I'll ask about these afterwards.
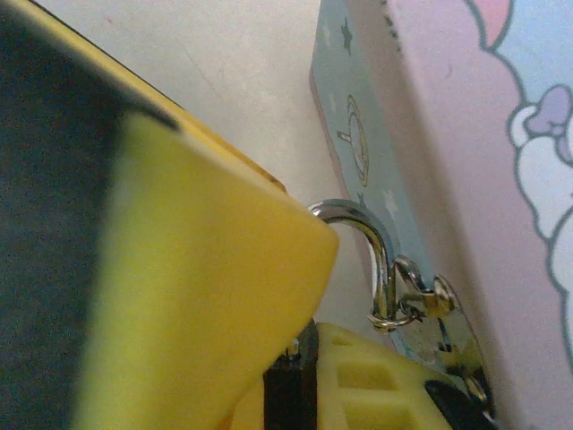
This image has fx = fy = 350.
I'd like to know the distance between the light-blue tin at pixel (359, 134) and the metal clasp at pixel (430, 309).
About 0.042 m
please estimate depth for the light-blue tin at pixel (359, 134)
About 0.084 m
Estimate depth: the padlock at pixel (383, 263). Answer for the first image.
About 0.079 m
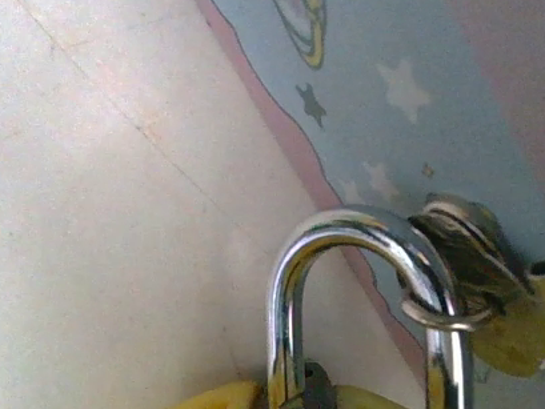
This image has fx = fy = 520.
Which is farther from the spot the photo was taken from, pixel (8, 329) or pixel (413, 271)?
Pixel (8, 329)
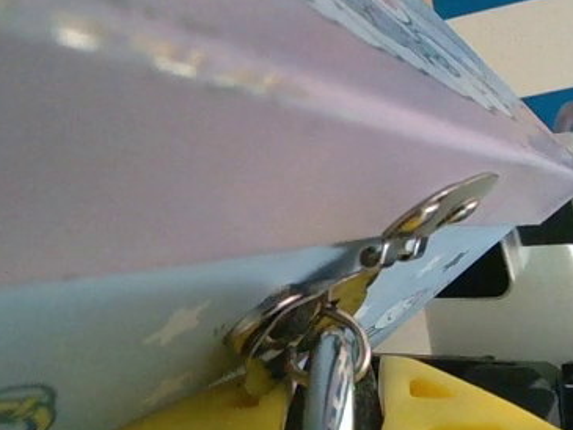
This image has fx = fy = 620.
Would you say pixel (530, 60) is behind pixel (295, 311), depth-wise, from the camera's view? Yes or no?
Yes
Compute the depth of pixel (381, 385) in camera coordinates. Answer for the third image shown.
About 0.084 m
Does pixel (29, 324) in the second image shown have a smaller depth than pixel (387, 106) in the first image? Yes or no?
No
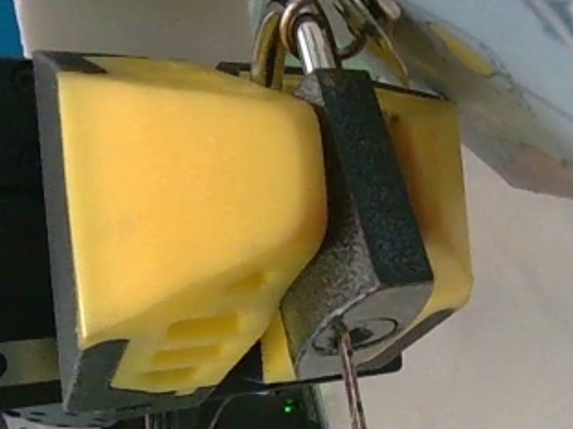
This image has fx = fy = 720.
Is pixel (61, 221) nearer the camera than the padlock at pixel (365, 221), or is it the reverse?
The padlock at pixel (365, 221)
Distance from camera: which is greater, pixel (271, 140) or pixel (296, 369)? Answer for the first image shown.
Pixel (271, 140)
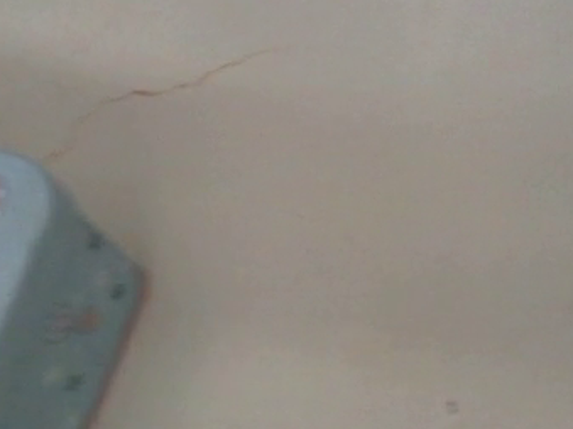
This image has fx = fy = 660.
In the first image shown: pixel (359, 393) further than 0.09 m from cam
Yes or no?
No
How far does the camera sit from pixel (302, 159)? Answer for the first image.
About 0.124 m
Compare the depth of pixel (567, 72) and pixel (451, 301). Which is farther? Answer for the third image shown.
Pixel (567, 72)
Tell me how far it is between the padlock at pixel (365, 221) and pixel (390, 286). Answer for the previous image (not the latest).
About 0.007 m
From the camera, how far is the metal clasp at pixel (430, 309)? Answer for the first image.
About 0.065 m
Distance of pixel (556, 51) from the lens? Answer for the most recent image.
About 0.236 m
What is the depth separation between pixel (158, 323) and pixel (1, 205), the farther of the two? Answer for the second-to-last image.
About 0.055 m
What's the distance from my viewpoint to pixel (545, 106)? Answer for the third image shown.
About 0.653 m
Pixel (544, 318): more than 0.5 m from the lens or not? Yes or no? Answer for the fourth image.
No
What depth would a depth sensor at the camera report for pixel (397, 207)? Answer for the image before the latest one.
About 0.076 m
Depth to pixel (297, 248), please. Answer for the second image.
About 0.068 m
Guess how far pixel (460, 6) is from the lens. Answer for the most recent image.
About 0.248 m
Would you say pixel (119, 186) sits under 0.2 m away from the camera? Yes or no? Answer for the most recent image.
No
